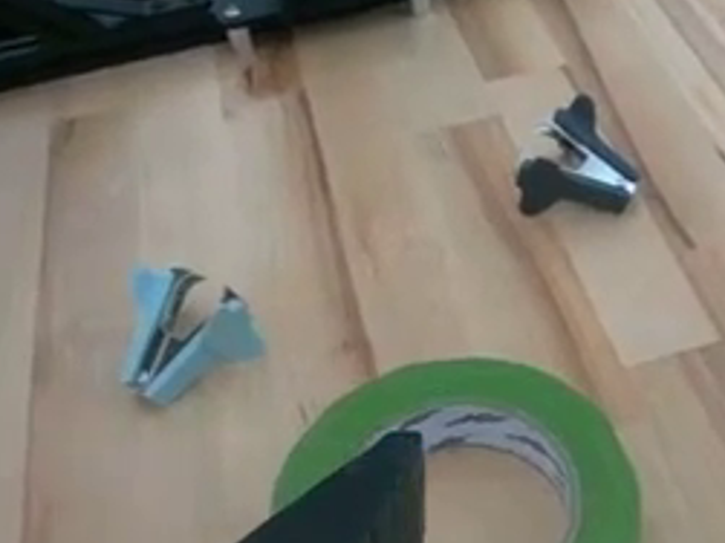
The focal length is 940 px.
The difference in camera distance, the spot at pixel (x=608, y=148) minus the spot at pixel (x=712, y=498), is 11.6 centimetres.
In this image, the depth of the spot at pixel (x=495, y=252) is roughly 41.4 centimetres.
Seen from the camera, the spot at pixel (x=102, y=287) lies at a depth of 44.5 centimetres.
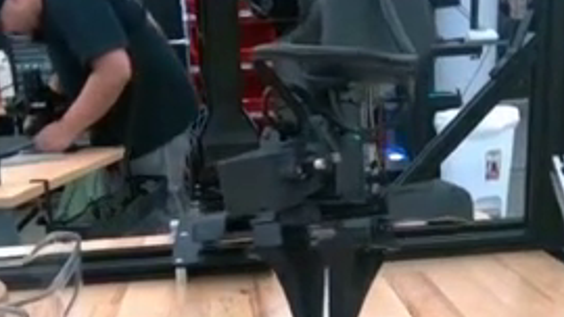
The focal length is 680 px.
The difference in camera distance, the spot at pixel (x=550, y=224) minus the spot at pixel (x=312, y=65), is 42.8 centimetres.
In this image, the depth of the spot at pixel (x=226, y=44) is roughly 68.2 centimetres.
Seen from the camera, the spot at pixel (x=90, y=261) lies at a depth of 82.2 centimetres.
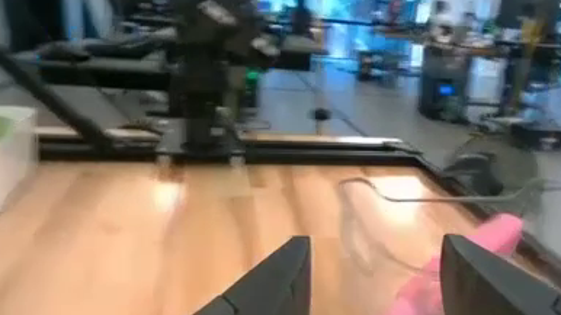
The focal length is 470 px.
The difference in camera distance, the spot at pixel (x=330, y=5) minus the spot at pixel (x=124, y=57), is 438.7 centimetres.
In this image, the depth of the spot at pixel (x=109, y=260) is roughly 46.9 centimetres.
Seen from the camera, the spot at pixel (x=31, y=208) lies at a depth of 56.9 centimetres.
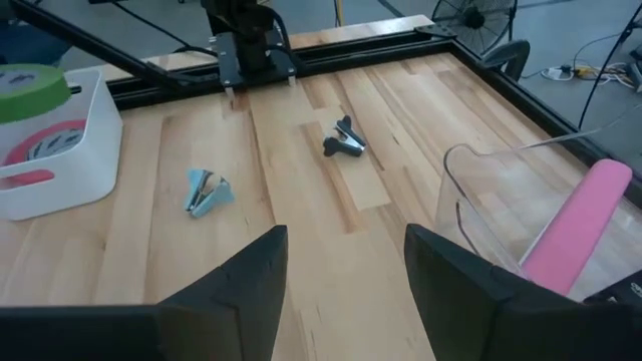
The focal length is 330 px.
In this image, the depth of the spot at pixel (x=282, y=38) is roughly 59.5 centimetres.
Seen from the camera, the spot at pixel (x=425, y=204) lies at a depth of 37.2 centimetres.
